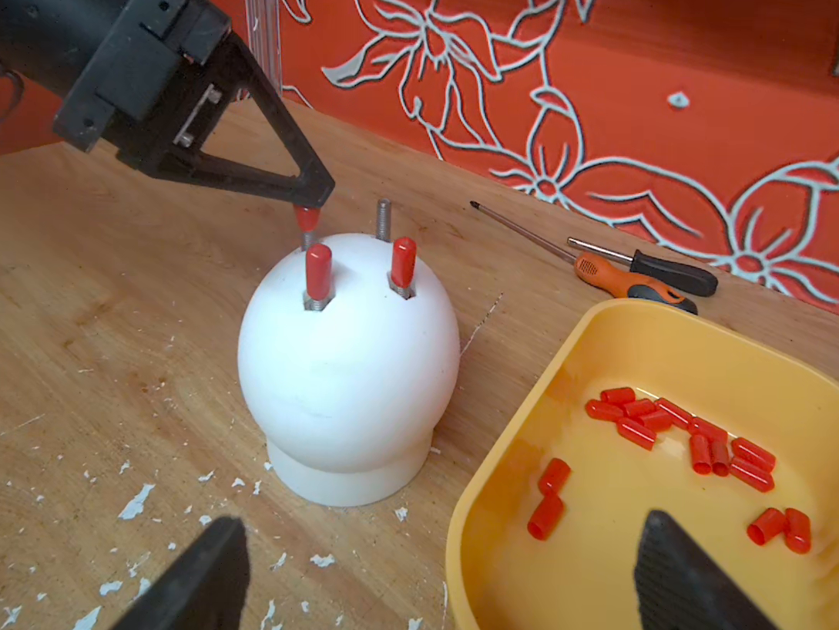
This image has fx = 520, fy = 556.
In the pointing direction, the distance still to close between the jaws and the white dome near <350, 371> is 12.6 cm.
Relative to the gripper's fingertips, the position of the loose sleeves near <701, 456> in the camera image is higher.
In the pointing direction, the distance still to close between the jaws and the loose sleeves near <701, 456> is 17.0 cm.
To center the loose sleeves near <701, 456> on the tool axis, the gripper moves 15.7 cm right and 16.2 cm down.
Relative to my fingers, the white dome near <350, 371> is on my left.
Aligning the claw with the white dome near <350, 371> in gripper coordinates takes 4.4 cm left and 6.6 cm down.
